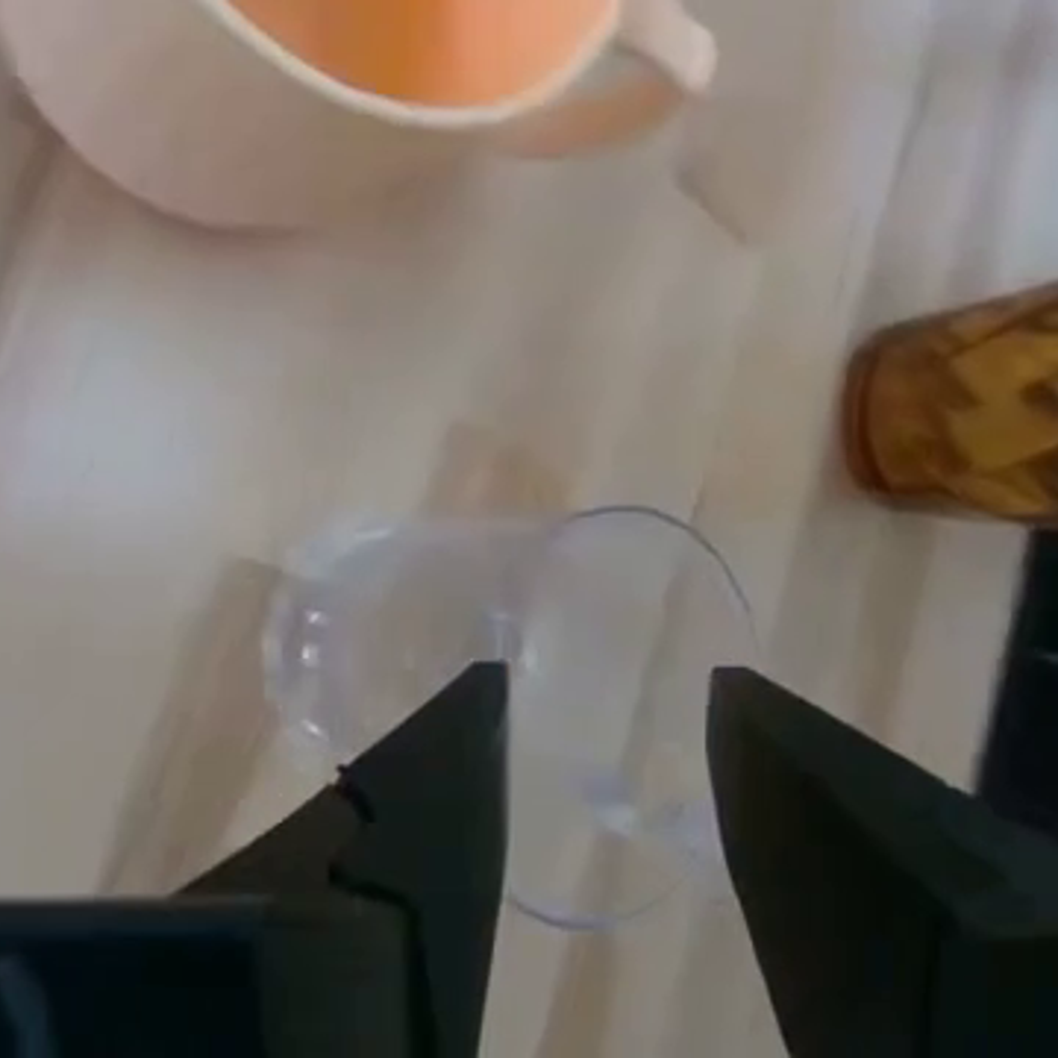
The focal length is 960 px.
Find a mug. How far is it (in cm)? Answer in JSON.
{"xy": [260, 113], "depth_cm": 13.2}
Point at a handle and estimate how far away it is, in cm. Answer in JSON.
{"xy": [606, 116], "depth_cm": 18.4}
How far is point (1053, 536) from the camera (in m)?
0.395
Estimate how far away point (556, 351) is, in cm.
25.6
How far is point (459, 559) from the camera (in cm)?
24.3
